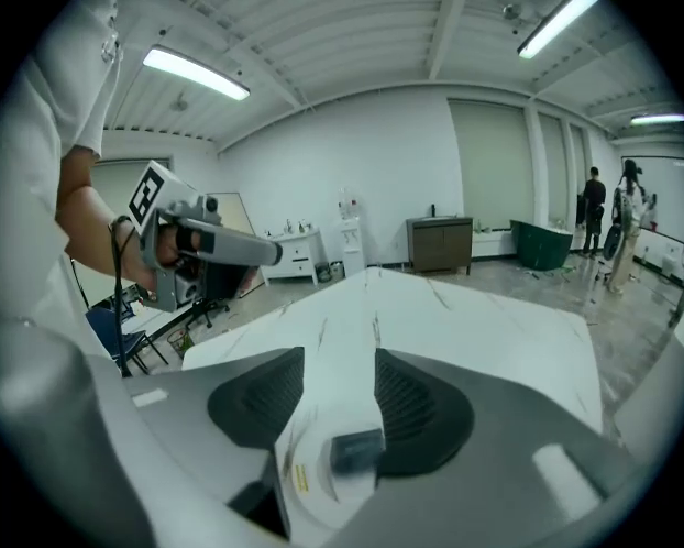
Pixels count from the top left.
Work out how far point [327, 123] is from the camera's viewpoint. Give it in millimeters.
2079 millimeters
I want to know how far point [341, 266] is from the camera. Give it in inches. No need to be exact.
110 inches
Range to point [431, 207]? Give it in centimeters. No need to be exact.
221 centimeters
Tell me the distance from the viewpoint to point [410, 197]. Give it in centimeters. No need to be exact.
228 centimeters
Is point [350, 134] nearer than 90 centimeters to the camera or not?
no
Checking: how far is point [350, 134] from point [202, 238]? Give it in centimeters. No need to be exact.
289 centimeters
